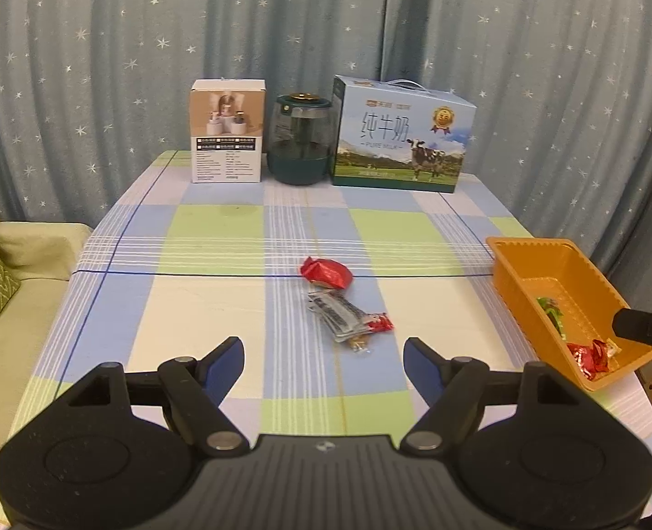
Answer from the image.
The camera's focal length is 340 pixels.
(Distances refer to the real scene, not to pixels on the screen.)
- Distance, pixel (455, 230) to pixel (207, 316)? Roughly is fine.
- 440 mm
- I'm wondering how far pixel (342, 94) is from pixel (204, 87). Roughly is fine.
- 248 mm
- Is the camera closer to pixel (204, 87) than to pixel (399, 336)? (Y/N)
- N
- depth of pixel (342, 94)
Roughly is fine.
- 561 mm
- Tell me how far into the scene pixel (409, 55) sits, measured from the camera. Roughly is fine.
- 703 mm
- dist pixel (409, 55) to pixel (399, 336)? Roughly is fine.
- 682 mm
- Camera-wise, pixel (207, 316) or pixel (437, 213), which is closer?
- Pixel (207, 316)
